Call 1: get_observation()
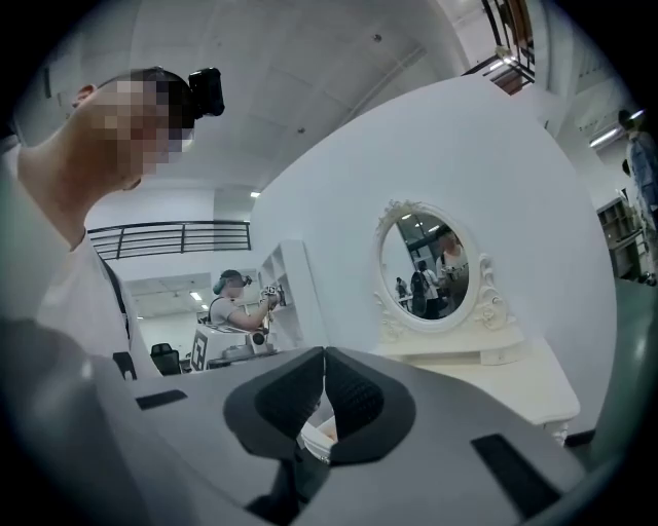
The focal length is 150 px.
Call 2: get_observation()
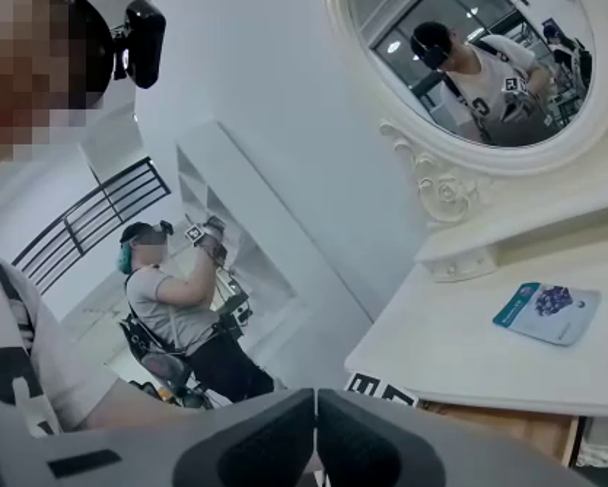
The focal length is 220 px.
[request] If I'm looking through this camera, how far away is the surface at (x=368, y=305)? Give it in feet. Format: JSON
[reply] {"result_ft": 4}
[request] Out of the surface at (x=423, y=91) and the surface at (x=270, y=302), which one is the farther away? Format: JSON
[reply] {"result": "surface at (x=270, y=302)"}
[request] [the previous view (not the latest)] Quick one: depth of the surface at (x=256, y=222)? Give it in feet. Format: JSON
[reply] {"result_ft": 10}
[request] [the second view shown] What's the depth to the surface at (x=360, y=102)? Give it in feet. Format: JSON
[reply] {"result_ft": 2}
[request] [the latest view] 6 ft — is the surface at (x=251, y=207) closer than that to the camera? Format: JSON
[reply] {"result": true}
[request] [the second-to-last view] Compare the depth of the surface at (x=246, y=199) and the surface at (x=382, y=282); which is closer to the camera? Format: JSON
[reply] {"result": "surface at (x=382, y=282)"}
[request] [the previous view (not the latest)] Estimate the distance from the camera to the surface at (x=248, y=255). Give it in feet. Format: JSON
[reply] {"result_ft": 11}
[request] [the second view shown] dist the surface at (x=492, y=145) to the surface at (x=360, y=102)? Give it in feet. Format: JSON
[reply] {"result_ft": 1}
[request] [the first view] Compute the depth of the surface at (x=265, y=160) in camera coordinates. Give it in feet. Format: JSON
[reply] {"result_ft": 12}
